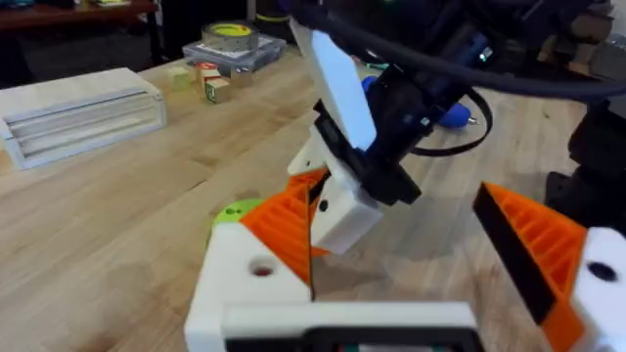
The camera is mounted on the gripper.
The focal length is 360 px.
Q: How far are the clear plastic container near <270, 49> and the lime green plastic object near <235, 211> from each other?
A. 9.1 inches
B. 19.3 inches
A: B
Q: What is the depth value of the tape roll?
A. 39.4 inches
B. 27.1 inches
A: B
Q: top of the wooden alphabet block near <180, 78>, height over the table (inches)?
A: 1.2 inches.
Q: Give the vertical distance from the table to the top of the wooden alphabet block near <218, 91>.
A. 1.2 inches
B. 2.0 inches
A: A
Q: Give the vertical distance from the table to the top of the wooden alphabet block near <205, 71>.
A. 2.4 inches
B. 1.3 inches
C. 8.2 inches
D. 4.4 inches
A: B
